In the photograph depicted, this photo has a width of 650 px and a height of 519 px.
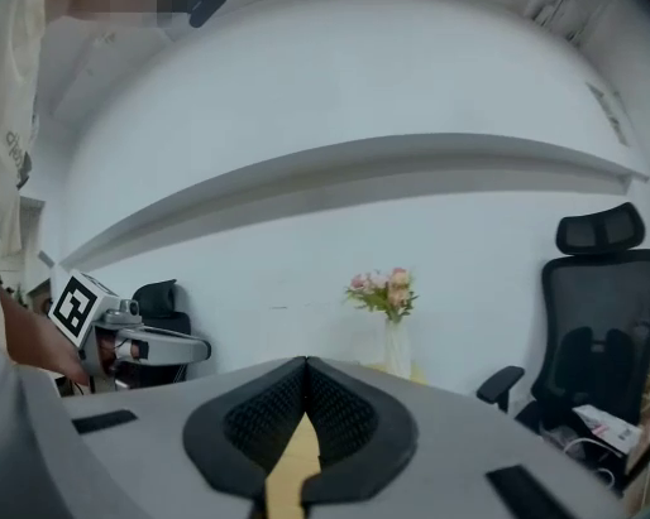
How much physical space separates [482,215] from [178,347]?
3.128ft

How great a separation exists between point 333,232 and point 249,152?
16.19 inches

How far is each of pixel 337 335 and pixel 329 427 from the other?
25.28 inches

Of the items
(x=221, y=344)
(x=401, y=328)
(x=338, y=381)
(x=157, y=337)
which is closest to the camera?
(x=338, y=381)

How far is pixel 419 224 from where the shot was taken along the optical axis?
0.667 meters

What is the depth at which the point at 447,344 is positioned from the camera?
0.627 metres

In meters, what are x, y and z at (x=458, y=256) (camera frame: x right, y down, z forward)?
(0.497, -0.012, 0.642)

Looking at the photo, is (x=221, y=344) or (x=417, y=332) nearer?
(x=417, y=332)

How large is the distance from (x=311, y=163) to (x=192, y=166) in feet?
1.529

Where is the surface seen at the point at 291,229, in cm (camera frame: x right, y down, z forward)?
(-12.8, -11.7, 72.1)

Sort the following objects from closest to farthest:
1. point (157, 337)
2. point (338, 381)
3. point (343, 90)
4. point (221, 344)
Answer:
point (338, 381) < point (157, 337) < point (343, 90) < point (221, 344)

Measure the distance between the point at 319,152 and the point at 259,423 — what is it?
669 millimetres

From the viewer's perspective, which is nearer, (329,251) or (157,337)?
(157,337)

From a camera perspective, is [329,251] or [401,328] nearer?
[401,328]

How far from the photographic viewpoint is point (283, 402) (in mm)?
75

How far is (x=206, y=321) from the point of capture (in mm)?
754

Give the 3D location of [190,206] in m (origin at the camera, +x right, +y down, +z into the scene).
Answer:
(-0.633, -0.259, 0.770)

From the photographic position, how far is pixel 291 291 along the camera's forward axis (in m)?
0.710

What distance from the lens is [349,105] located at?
55.0 centimetres

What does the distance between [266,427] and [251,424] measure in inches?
0.47

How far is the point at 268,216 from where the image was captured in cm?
73.4

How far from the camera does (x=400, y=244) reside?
2.203 ft

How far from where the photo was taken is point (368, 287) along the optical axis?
0.486 m
